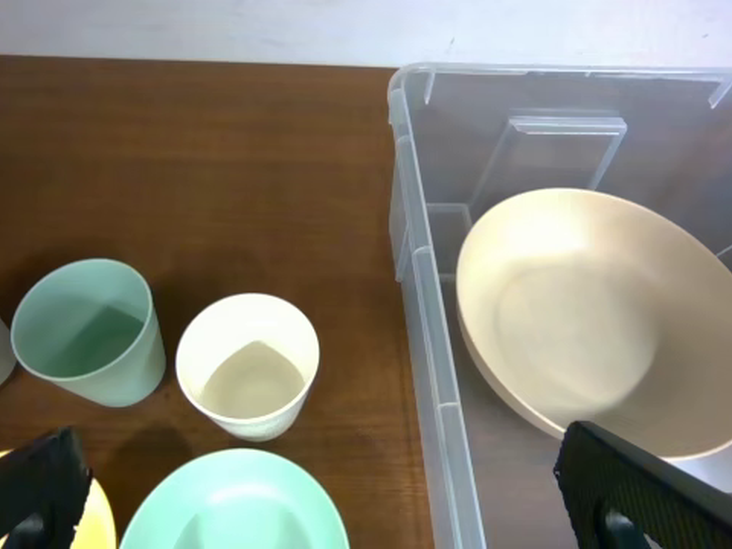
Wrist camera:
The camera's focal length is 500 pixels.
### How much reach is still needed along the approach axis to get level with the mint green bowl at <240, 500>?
140 mm

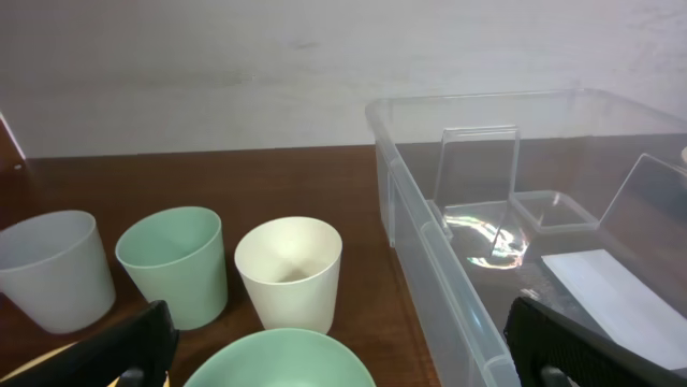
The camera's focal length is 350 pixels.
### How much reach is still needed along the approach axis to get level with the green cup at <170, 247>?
188 mm

